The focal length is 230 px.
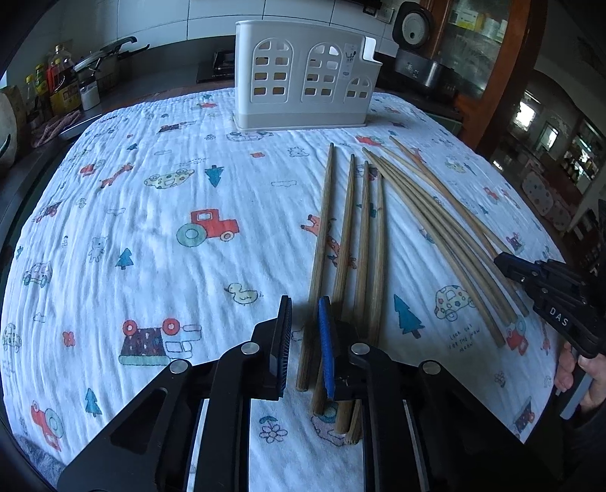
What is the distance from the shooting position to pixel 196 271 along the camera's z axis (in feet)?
0.448

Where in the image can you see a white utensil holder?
[303,75]

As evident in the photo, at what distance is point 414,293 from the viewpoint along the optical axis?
0.489 ft

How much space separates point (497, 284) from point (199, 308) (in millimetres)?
250

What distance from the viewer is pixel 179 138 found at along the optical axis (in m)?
0.237

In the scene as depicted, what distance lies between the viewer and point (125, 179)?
18.1cm

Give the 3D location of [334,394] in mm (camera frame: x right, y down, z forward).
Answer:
(9, 46, 60)

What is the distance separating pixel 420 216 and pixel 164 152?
0.276m

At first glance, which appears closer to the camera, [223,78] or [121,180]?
[121,180]

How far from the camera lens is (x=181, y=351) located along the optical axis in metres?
0.105

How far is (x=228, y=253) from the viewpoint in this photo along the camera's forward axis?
14.8cm

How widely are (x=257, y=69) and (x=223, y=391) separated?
280 mm

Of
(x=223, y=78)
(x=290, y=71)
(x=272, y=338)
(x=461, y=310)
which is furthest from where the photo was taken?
(x=223, y=78)

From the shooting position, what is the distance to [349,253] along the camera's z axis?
6.40 inches

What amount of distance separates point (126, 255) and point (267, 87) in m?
0.227

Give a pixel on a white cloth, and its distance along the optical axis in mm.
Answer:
(152, 228), 150 mm

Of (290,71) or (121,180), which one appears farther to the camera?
(290,71)

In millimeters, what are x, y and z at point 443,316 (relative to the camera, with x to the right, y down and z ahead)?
(98, 51, 140)

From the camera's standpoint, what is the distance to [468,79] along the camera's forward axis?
74.9 centimetres
